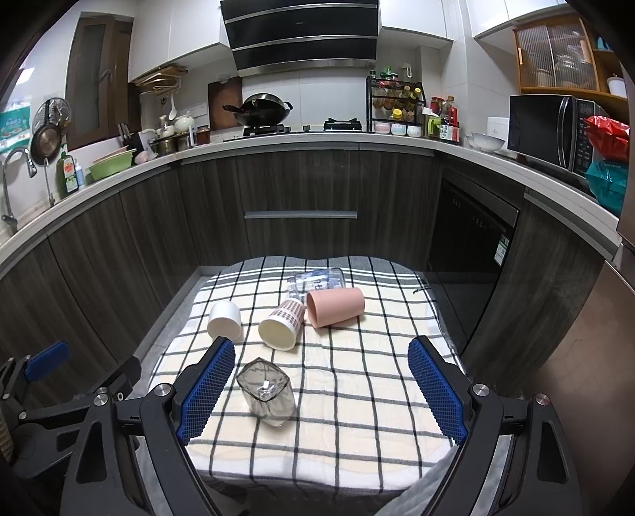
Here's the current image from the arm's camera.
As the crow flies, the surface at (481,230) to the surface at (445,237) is 13.0 inches.
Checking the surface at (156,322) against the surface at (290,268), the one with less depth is the surface at (290,268).
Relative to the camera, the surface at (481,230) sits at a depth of 27.0 inches.
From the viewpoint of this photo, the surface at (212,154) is 41.9 inches away.
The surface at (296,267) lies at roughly 27.1 inches from the camera.
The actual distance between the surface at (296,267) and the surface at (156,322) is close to 35.9 inches.
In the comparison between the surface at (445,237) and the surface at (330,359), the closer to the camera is the surface at (330,359).
